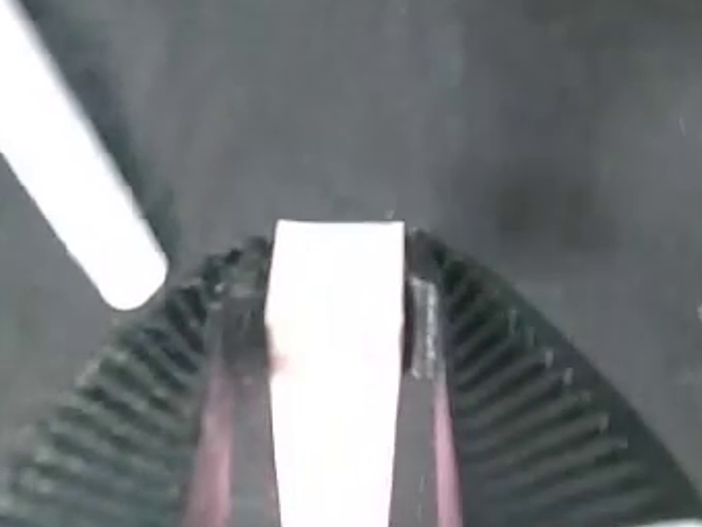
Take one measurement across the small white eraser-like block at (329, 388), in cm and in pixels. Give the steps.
Real size ≈ 1.7 cm
Edge pixels: (271, 388), (397, 390)
Size in the image = √((397 - 271)² + (390 - 388)²) = 126 px
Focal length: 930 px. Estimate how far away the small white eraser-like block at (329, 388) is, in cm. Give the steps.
Distance = focal length × real size / size in the image = 930 × 1.7 / 126 = 12.5 cm
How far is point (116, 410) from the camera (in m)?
0.097
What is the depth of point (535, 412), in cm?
9.8
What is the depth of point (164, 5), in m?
0.155
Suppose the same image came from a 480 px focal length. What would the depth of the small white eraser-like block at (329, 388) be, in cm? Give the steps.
Distance = focal length × real size / size in the image = 480 × 1.7 / 126 = 6.5 cm
